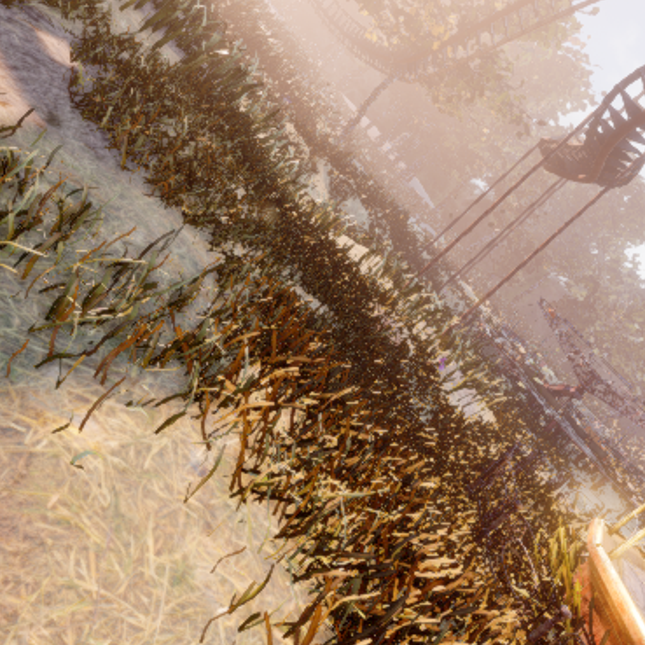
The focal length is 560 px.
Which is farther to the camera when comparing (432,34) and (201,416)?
(432,34)

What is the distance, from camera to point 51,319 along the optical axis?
10.4 ft

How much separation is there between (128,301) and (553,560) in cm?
930

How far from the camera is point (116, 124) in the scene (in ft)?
18.2

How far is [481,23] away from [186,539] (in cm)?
3264

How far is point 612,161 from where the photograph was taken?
18.4m

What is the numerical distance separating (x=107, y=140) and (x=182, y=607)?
4.50 m

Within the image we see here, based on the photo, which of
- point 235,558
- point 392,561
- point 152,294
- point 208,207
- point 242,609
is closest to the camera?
point 242,609

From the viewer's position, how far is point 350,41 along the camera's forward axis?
147 ft

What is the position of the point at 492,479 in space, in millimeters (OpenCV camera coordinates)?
(3240, 2900, 10603)

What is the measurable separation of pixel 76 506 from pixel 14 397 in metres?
0.55

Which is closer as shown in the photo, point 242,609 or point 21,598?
point 21,598

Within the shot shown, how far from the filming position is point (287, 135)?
21.1 meters

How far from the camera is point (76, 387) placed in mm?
2950

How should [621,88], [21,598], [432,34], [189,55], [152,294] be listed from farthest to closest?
[432,34], [621,88], [189,55], [152,294], [21,598]

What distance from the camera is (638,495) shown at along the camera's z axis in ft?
90.2

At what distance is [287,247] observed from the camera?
10.5 metres

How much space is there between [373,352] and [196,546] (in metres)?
7.15

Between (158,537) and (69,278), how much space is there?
149 centimetres

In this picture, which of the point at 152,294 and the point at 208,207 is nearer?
the point at 152,294

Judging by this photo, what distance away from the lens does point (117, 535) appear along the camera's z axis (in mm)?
2540

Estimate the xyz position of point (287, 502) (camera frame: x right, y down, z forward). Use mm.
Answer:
(-177, 1013, 3412)

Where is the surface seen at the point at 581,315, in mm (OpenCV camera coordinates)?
(32431, -1062, 66755)
